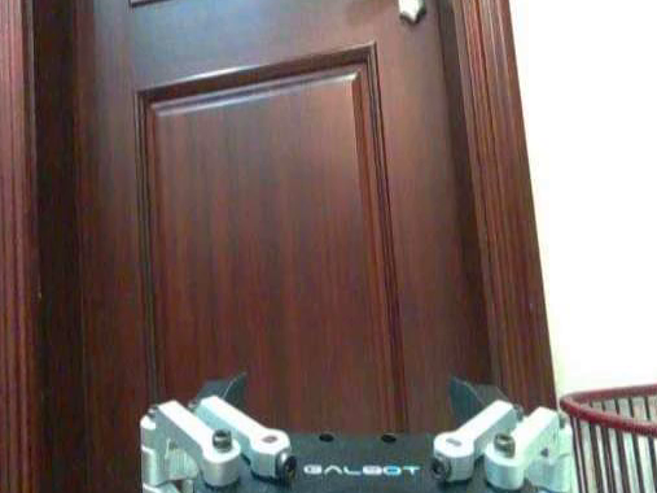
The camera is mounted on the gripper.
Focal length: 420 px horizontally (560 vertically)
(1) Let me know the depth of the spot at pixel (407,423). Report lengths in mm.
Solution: I'd say 689 mm.
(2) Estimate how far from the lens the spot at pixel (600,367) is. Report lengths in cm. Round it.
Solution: That's 57 cm.
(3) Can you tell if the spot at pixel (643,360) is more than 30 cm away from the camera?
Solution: Yes.
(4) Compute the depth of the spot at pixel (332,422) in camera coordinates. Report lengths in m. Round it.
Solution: The depth is 0.70 m.
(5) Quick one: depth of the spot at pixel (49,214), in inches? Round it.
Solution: Maybe 27 in.
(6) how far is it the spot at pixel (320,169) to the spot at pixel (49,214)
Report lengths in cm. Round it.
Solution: About 45 cm apart.
